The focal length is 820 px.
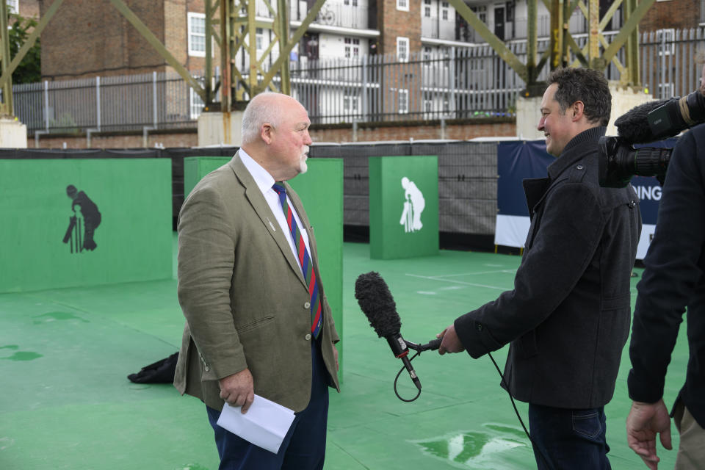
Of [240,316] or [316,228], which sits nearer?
[240,316]

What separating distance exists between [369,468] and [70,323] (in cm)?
511

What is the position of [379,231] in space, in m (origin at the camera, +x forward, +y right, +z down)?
(14.15, 0.46, -0.06)

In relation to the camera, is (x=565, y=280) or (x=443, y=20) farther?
(x=443, y=20)

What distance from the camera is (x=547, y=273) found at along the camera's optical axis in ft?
9.12

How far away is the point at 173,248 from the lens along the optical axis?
51.0ft

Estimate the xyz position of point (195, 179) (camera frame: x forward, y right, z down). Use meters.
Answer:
(6.43, -1.22, -0.43)

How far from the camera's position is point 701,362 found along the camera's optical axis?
220 cm

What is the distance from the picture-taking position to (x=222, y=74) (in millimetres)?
18406

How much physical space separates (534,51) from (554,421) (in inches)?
469

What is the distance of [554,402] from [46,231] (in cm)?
934

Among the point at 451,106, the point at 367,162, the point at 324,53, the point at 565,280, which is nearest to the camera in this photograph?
the point at 565,280

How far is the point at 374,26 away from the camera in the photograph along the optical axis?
45188 millimetres

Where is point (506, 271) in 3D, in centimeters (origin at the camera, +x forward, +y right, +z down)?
(1280, 239, 57)

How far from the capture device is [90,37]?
39.4 meters

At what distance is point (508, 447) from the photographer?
15.8ft

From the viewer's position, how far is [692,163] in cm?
212

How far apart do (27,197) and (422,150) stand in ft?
25.9

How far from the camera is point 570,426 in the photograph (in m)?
2.88

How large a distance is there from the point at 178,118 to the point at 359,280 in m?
26.9

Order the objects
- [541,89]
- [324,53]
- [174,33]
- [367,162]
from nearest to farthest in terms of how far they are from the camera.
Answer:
[541,89], [367,162], [174,33], [324,53]

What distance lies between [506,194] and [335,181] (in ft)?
29.6

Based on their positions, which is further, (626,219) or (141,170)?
(141,170)
